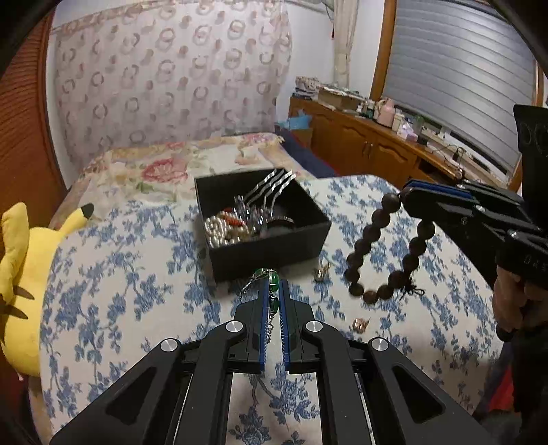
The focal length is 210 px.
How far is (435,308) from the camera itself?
0.208 meters

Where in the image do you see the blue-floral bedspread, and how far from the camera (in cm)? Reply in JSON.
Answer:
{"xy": [120, 291], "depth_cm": 18.3}

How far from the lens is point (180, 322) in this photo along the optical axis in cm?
17.5

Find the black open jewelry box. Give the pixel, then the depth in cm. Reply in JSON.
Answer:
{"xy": [271, 245], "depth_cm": 20.0}

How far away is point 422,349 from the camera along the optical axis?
0.552 feet

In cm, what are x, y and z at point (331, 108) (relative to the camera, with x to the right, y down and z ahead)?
(49.2, -106.6, 153.1)

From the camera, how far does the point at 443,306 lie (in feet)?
0.692

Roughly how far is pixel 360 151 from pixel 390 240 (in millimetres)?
1382

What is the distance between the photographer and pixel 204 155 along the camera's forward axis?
108.7 centimetres

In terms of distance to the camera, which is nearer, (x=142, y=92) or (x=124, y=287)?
(x=124, y=287)

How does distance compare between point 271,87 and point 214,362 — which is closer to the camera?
point 214,362

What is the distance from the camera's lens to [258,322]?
0.278 ft

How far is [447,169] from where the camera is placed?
0.883 metres

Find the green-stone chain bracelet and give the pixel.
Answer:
(271, 279)

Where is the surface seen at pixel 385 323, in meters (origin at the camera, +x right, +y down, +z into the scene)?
(0.123, 0.100, 0.195)

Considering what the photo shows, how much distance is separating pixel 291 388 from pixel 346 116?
1.770m

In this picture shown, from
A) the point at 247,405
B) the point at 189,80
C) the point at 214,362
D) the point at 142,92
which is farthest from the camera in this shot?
the point at 189,80

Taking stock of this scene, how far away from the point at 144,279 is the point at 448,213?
0.902 ft

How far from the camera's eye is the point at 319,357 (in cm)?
6.7

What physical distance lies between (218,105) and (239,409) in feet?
7.023
